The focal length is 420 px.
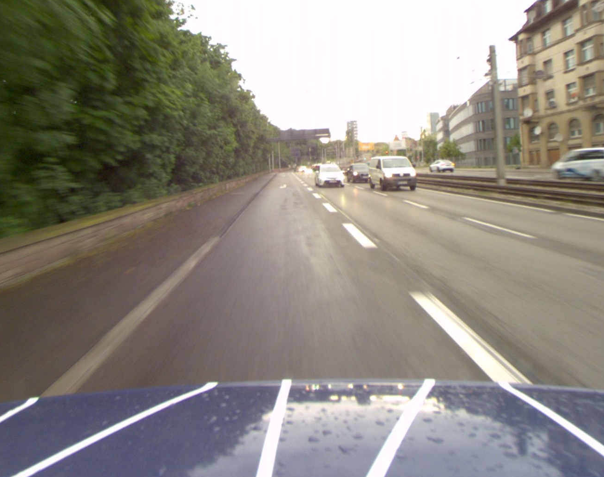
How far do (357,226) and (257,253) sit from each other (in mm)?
3932

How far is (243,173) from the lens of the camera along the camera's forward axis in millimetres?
38995

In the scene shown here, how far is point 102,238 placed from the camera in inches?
317

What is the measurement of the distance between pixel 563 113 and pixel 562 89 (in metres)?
2.33

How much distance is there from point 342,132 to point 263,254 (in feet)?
219

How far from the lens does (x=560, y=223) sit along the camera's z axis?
36.0 ft

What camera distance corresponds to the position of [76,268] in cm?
684

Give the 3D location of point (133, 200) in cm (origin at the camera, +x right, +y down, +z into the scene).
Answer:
(-482, -109, 1181)

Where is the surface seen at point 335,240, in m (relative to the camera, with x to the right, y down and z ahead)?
(0.70, 0.00, 9.39)

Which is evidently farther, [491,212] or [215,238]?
[491,212]

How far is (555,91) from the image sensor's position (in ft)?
142

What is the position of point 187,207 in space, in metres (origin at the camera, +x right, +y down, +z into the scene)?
(-4.13, -1.15, 14.89)

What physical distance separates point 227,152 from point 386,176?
37.9 feet

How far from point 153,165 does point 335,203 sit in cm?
796

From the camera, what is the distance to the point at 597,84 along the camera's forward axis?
120 feet

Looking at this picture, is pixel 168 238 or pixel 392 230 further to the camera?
pixel 392 230

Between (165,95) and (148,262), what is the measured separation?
25.4 feet

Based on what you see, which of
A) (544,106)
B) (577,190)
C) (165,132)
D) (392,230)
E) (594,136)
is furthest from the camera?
(544,106)

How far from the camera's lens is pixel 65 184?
948 cm

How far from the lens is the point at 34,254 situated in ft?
19.3

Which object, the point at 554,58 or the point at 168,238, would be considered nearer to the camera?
the point at 168,238

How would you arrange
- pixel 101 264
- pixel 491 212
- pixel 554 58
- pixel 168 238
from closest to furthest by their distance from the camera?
pixel 101 264 < pixel 168 238 < pixel 491 212 < pixel 554 58

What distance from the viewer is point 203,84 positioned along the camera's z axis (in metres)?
18.9
